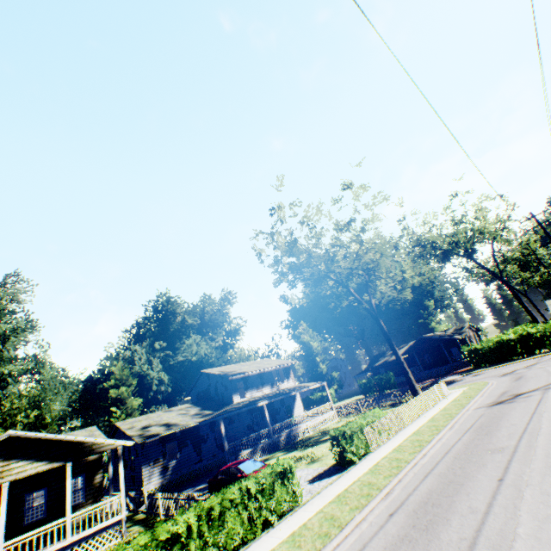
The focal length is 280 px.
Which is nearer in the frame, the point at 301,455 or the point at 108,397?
the point at 301,455

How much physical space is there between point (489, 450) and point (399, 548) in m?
6.78

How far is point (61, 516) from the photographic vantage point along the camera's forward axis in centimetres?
1728

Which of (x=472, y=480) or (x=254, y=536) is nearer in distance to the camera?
(x=472, y=480)

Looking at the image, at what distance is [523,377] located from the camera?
74.8ft

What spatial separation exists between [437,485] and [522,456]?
318cm

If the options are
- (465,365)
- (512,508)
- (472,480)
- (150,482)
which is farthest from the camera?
(465,365)

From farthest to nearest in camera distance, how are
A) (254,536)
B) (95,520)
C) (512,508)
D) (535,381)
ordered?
(535,381), (95,520), (254,536), (512,508)

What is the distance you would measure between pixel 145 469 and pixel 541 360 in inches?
1540

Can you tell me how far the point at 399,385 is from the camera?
50.1 meters

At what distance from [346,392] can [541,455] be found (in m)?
75.9

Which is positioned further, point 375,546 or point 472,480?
point 472,480

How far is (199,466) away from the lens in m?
25.7

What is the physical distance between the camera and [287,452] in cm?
2369

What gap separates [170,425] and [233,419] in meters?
6.92

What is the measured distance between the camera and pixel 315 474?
15.2 m

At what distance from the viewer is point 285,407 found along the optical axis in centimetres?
3497

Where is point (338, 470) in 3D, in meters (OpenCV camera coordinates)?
(3.38, 10.41, 14.71)

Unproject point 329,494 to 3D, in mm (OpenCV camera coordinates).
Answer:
(2292, 9332, 11734)

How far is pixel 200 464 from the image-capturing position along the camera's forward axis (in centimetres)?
2583

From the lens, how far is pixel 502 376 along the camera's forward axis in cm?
2603

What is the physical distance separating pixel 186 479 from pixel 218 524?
61.1 feet

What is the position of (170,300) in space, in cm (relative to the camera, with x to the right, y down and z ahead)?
(-2082, 501, 5438)
